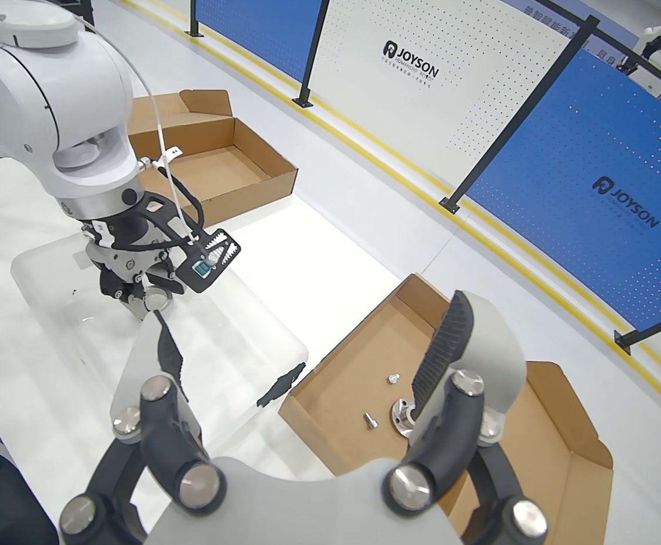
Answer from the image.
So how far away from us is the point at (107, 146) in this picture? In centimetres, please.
23.6
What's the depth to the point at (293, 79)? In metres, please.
2.340
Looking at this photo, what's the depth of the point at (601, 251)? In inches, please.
63.6
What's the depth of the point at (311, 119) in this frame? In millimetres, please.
2197
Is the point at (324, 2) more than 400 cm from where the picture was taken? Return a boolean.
False
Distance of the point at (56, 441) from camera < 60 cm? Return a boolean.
True
